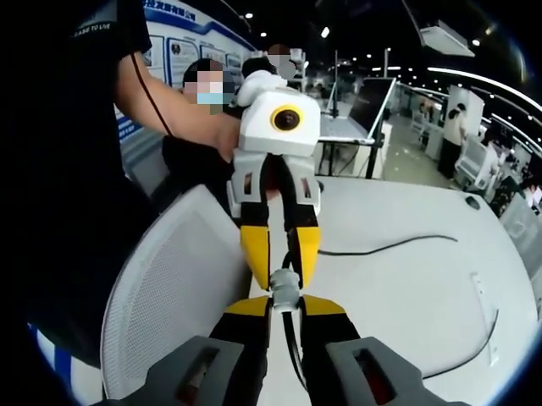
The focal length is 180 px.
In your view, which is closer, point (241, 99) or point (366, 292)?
point (241, 99)

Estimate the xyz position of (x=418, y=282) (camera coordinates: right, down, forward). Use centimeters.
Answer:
(30.8, 15.9, 28.2)

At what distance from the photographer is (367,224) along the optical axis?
1.416 ft

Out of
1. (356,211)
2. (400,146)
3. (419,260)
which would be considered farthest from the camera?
(400,146)

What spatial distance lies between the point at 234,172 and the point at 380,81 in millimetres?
640

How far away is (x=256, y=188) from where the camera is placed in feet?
0.51

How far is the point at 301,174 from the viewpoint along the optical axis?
0.567ft

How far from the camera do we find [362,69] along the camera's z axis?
3257 mm

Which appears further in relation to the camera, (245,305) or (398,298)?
(398,298)

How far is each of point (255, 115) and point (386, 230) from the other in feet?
1.41

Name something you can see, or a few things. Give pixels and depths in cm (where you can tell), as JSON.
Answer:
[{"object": "white mesh chair", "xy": [168, 288]}, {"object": "gland", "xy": [285, 288], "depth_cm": 11.1}, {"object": "black cable", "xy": [292, 339]}]

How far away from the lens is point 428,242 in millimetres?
363

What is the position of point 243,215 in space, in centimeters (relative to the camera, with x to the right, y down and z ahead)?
(-2.8, 0.4, 14.0)

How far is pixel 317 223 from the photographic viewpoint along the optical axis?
14.9cm

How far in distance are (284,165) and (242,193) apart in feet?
0.18

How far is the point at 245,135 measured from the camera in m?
0.15

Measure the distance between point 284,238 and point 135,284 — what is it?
321 mm

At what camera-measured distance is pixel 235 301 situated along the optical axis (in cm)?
30.8
